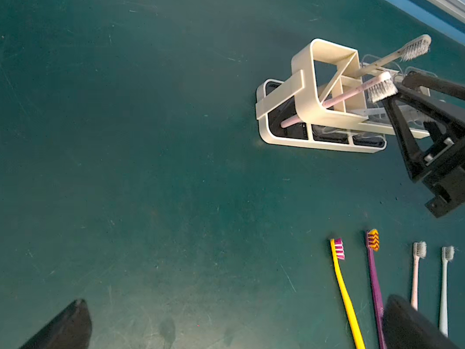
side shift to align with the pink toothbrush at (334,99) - 4 inches right
